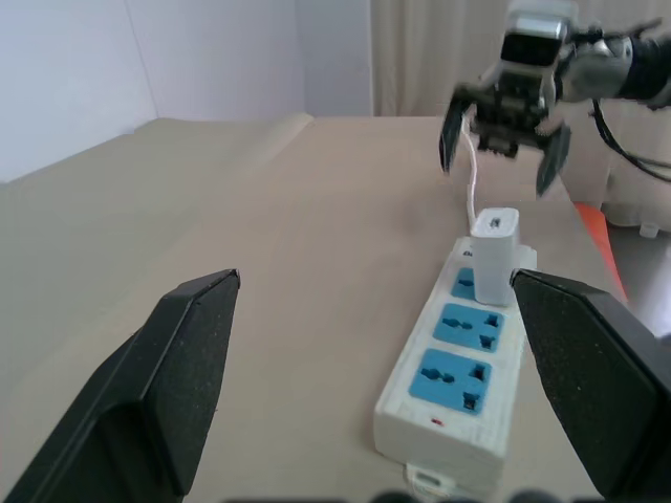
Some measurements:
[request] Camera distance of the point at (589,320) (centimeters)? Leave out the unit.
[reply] 7.2
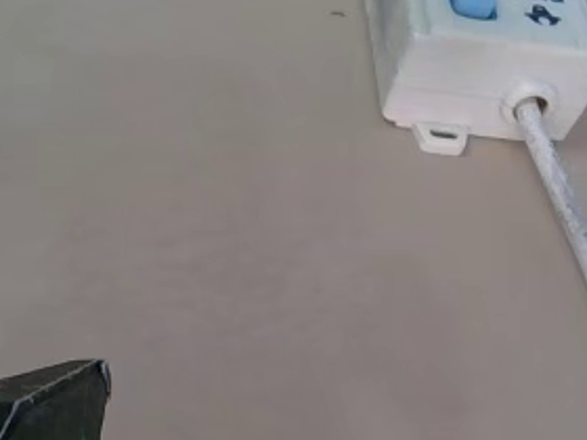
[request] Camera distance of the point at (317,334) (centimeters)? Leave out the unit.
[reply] 21.8
